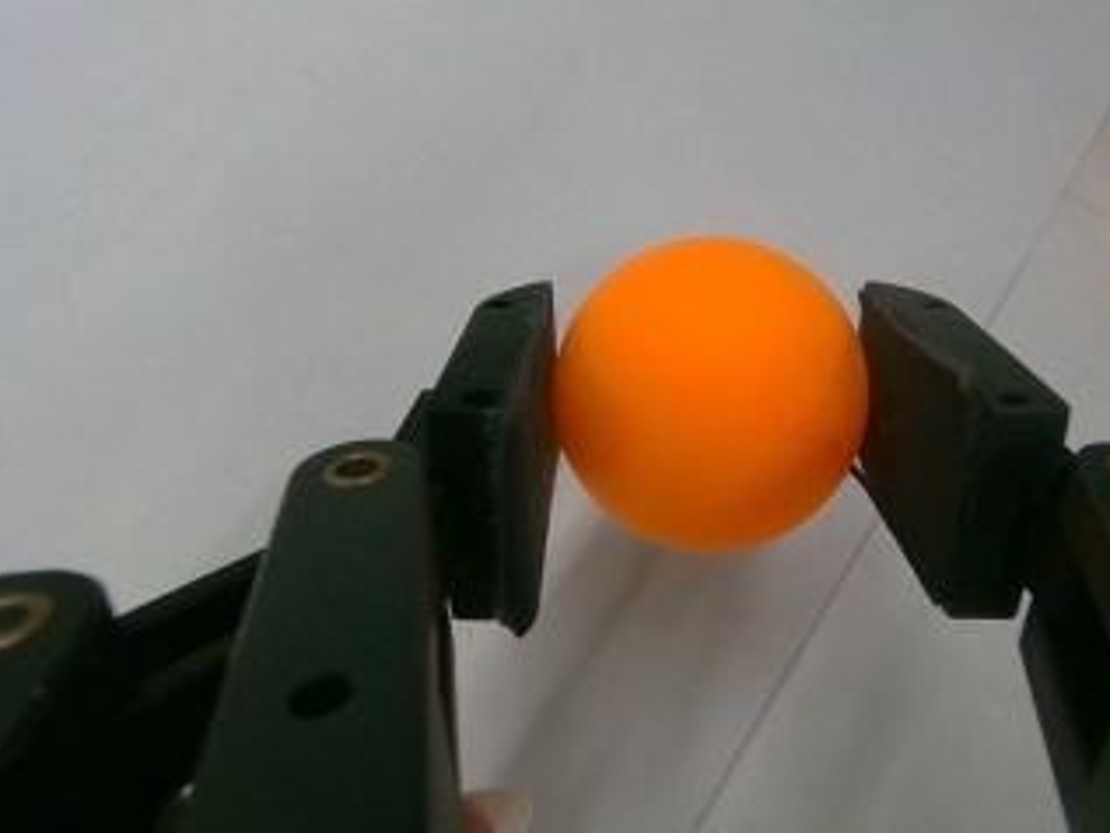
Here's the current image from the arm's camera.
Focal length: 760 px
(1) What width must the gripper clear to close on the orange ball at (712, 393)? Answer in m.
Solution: 0.039 m.
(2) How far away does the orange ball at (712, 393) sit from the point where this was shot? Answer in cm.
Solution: 8.3 cm.
